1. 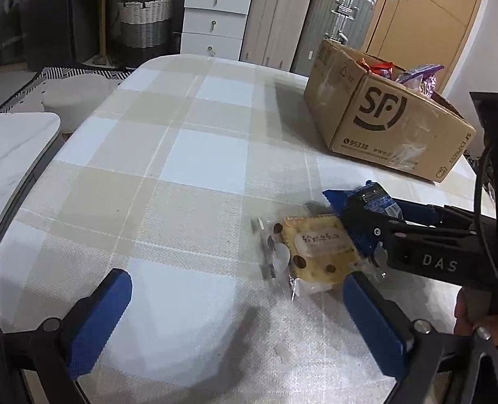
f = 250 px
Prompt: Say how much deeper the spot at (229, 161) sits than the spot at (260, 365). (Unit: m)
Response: 0.127

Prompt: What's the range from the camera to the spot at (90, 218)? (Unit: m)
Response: 0.195

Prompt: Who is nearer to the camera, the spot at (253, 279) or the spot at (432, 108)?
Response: spot at (253, 279)

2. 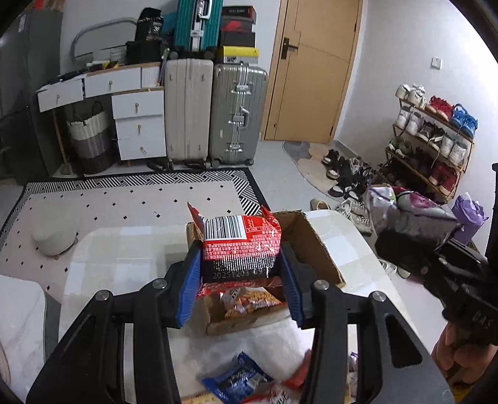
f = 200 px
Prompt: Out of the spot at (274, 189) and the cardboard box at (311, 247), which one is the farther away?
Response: spot at (274, 189)

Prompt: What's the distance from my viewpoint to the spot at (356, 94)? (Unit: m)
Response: 2.147

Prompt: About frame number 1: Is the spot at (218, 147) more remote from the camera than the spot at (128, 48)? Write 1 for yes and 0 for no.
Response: 0

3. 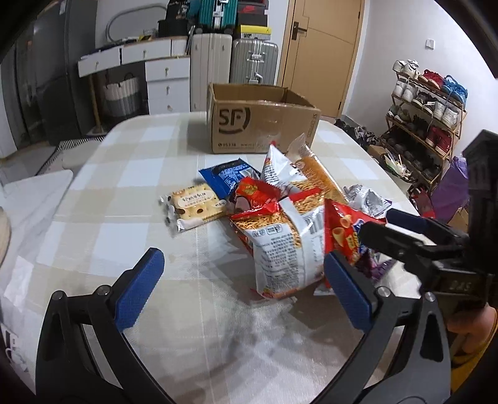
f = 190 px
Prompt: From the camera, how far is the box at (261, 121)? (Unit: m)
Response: 0.369

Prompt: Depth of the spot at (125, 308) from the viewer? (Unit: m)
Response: 0.061

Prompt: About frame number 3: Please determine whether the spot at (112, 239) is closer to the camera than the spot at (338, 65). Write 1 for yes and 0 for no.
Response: 1

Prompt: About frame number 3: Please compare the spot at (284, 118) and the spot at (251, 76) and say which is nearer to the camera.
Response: spot at (284, 118)

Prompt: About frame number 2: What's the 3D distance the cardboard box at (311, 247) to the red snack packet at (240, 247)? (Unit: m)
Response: 0.286

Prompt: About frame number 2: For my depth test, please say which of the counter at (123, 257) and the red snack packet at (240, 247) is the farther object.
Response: counter

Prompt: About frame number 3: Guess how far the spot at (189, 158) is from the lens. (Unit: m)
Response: 0.378

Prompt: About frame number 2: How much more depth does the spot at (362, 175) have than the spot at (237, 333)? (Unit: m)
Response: 1.504

